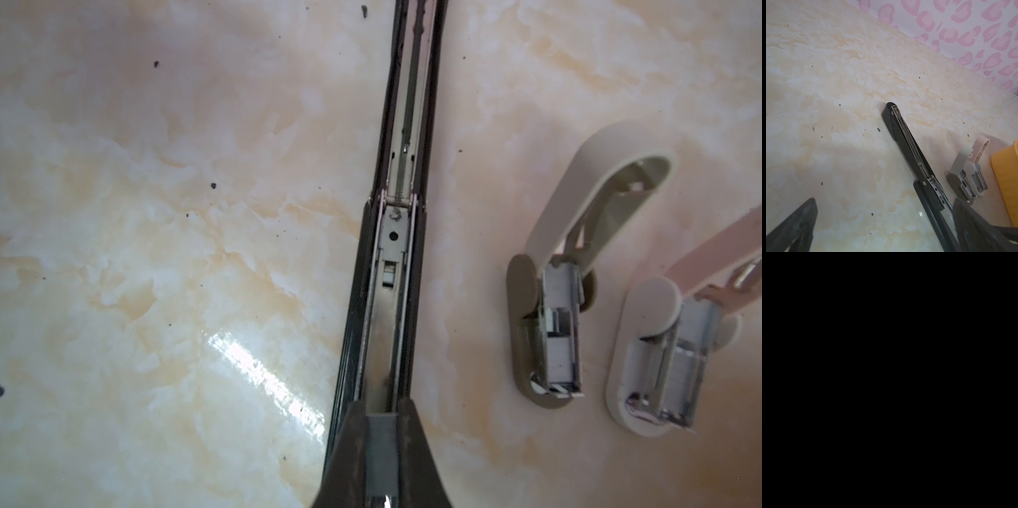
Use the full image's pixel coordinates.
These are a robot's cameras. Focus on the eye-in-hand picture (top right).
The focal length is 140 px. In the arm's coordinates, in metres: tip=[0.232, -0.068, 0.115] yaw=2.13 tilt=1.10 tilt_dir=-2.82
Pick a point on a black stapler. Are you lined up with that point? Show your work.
Black stapler: at (907, 142)
Going straight down, the gripper lands at: (845, 215)
Error right in the picture ~ 0.085 m
Error up in the picture ~ 0.101 m
Picture right, in the arm's axes = (cos(yaw), sin(yaw)) = (cos(2.13), sin(2.13)) = (-0.531, 0.848)
Picture up, in the arm's axes = (-sin(yaw), cos(yaw)) = (-0.848, -0.531)
Move = error right * picture right + error up * picture up = 0.085 * (-0.531, 0.848) + 0.101 * (-0.848, -0.531) = (-0.131, 0.018) m
New position = tip + move = (0.232, -0.068) + (-0.131, 0.018) = (0.101, -0.050) m
Distance to move = sqrt((-0.131)**2 + 0.018**2) = 0.132 m
Lined up (within 0.02 m)? 0.132 >= 0.02, so no
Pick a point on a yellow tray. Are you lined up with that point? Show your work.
Yellow tray: at (1014, 170)
Going straight down, the gripper lands at: (845, 215)
Error right in the picture ~ 0.335 m
Error up in the picture ~ 0.079 m
Picture right, in the arm's axes = (cos(yaw), sin(yaw)) = (cos(2.13), sin(2.13)) = (-0.531, 0.848)
Picture up, in the arm's axes = (-sin(yaw), cos(yaw)) = (-0.848, -0.531)
Move = error right * picture right + error up * picture up = 0.335 * (-0.531, 0.848) + 0.079 * (-0.848, -0.531) = (-0.245, 0.242) m
New position = tip + move = (0.232, -0.068) + (-0.245, 0.242) = (-0.013, 0.174) m
Distance to move = sqrt((-0.245)**2 + 0.242**2) = 0.344 m
Lined up (within 0.02 m)? 0.344 >= 0.02, so no
